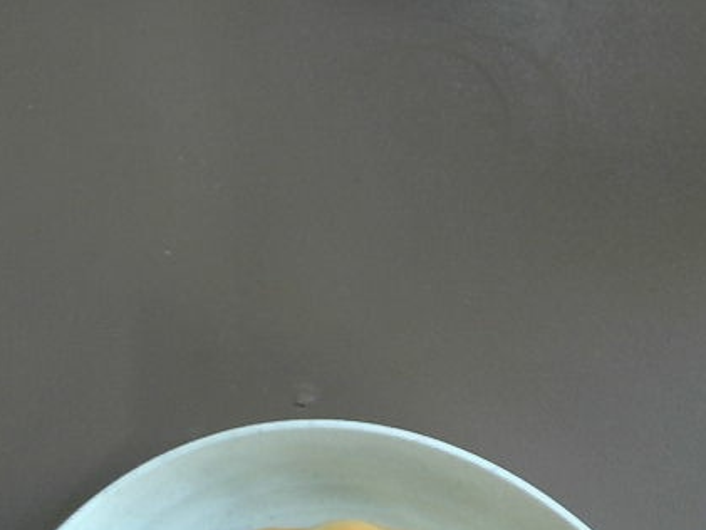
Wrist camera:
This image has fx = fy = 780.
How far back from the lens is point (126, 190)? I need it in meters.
0.237
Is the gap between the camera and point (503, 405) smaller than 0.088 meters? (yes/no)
no
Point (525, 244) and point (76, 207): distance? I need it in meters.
0.136
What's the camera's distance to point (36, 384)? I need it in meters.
0.234
